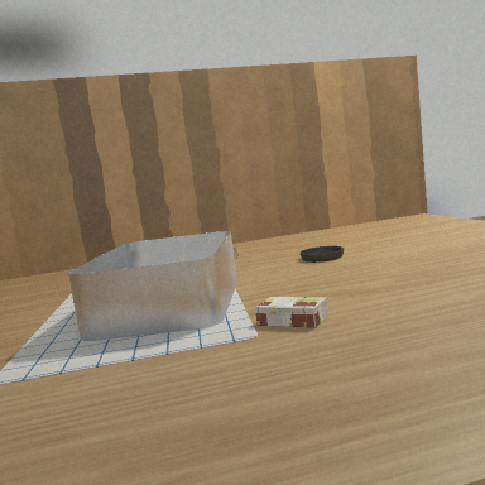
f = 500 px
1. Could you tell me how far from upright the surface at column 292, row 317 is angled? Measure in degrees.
0
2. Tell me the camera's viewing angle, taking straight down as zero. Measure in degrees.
82
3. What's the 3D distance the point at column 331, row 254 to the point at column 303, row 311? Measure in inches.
14
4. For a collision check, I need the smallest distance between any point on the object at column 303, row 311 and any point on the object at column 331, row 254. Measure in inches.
12
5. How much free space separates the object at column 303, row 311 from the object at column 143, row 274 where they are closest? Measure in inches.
2
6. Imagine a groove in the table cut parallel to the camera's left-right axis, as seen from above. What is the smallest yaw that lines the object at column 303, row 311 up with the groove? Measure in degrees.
29
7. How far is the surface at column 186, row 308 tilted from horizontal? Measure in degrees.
90
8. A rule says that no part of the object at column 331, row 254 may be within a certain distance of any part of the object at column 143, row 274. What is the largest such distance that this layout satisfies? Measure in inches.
6
